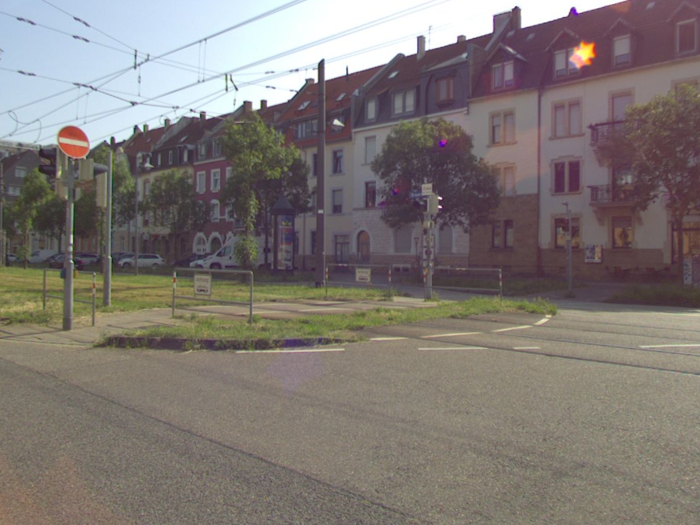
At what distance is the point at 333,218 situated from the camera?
5103 centimetres

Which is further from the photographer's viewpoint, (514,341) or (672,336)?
(672,336)

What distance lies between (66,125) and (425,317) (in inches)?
298

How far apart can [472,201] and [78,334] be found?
971 inches

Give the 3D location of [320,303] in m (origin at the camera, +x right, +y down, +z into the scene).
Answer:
(-0.76, 1.04, 15.92)

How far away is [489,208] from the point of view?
32853mm

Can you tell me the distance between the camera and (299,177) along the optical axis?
4118 cm

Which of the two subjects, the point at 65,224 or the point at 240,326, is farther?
the point at 65,224

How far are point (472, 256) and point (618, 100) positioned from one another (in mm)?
12930

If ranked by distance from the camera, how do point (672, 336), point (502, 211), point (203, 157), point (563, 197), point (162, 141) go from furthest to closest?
point (162, 141) > point (203, 157) > point (502, 211) > point (563, 197) > point (672, 336)

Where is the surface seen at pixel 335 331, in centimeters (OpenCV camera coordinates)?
(-24, 108, 987)

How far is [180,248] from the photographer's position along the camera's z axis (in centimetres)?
6802

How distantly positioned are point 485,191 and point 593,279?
8801mm

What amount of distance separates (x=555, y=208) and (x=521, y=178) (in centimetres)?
283

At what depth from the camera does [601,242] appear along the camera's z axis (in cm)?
3582

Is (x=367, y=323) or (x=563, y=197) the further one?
(x=563, y=197)

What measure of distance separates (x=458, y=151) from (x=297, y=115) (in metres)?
29.2

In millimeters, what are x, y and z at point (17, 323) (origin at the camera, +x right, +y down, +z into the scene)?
(-6340, 1124, 11535)

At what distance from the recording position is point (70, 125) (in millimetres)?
10691

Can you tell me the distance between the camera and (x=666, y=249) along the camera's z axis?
3343 cm

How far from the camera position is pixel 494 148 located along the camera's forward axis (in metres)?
40.4

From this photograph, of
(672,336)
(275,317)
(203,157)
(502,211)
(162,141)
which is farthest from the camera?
(162,141)

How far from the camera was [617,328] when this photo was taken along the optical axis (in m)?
11.0
